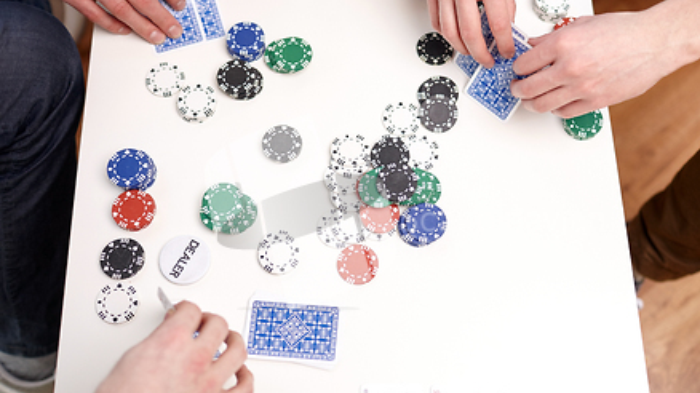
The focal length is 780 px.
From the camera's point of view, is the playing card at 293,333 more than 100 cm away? no
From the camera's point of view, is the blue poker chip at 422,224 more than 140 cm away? no
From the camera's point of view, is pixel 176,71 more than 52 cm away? yes
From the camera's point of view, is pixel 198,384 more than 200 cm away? no
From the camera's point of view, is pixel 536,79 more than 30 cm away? yes
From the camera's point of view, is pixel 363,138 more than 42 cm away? yes
